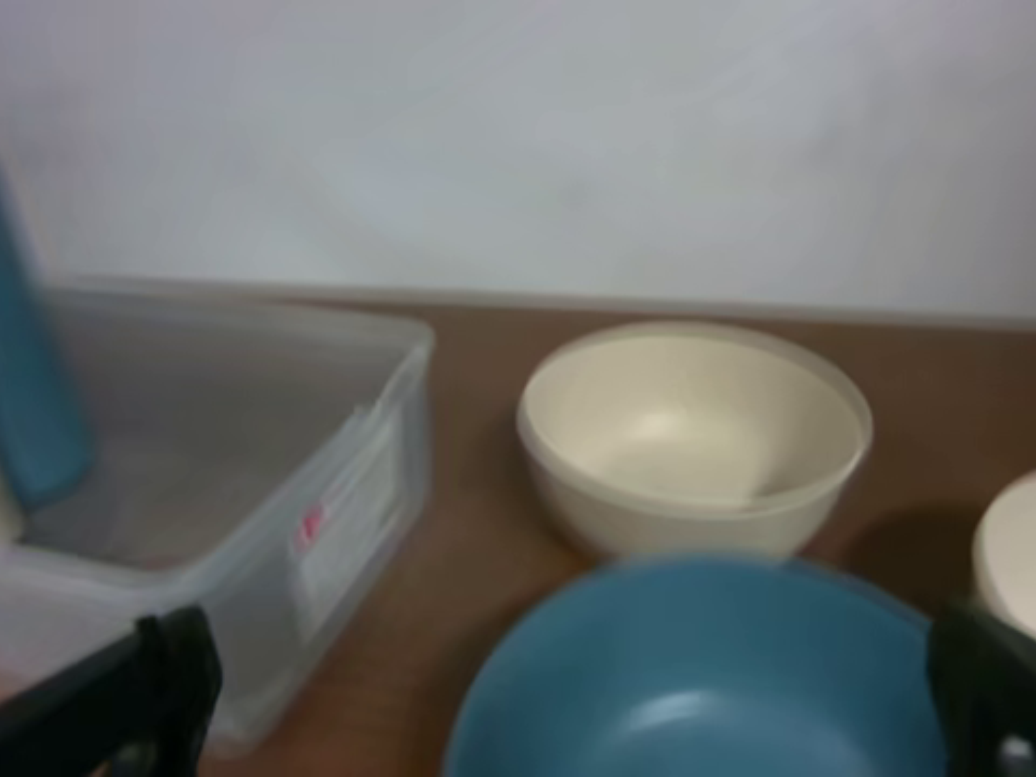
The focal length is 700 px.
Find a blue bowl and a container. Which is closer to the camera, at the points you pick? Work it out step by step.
Blue bowl: at (713, 668), depth: about 26.3 cm
Container: at (698, 428), depth: about 43.3 cm
Depths: 26.3 < 43.3
Closer to the camera: blue bowl
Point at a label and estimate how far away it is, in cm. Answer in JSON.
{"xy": [348, 521], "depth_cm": 28.4}
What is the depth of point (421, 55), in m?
0.56
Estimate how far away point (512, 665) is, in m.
0.23
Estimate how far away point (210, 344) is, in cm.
37.7
